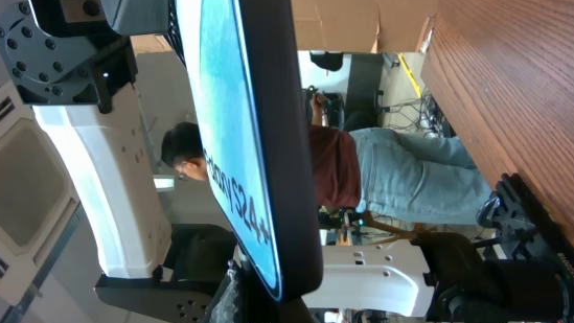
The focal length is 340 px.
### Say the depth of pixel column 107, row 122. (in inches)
The z-distance from the camera to pixel column 107, row 122 is 9.2 in.

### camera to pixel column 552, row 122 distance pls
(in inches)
The z-distance from the camera to pixel column 552, row 122 is 15.8 in.

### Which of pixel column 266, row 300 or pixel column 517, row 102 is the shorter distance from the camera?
Of the two, pixel column 266, row 300 and pixel column 517, row 102, the one nearest the camera is pixel column 266, row 300.

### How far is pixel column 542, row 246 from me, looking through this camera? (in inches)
The camera's distance to pixel column 542, row 246 comes out to 14.8 in.

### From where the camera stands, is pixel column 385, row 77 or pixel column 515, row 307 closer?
Weighing pixel column 385, row 77 against pixel column 515, row 307 for camera distance, the nearer is pixel column 515, row 307.

